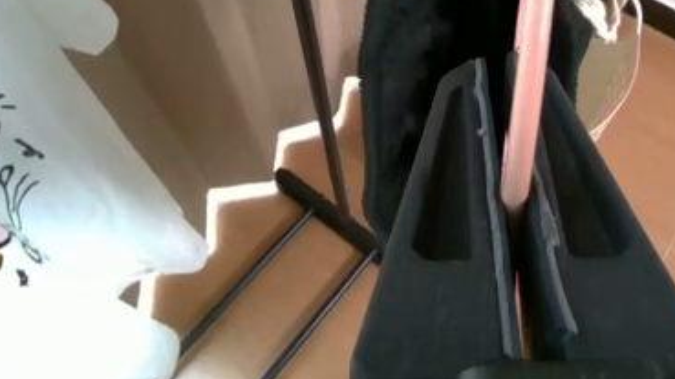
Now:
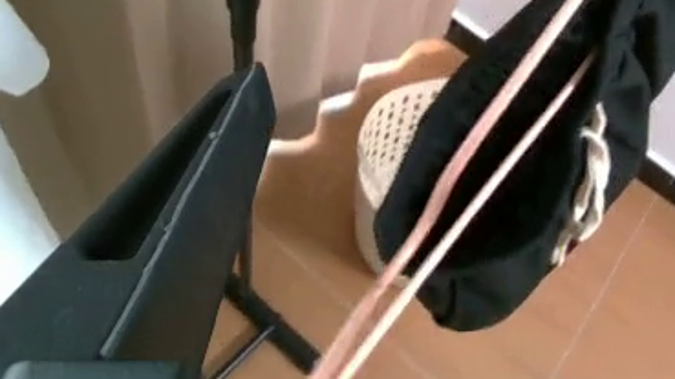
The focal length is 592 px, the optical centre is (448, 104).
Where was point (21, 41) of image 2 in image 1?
[88, 2]
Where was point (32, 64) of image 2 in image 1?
[102, 23]
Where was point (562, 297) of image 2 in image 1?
[658, 197]
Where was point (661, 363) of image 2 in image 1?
out of view
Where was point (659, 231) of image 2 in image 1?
out of view
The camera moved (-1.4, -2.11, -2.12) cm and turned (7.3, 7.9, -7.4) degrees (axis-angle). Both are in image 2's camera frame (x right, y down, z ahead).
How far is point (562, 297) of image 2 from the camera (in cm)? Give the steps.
Match in image 1: (658, 197)
Lens distortion: small
Corrected for the turn = (658, 197) rotated by (-7.3, -7.9, 7.4) degrees = (557, 292)
Shift in x = 557 - 562 = -5 px, too small to triangulate
Estimated depth ≈ 146.6 cm
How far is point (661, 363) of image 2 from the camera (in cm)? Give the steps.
Match in image 1: out of view, so can't triangulate
Estimated depth ≈ 138.9 cm
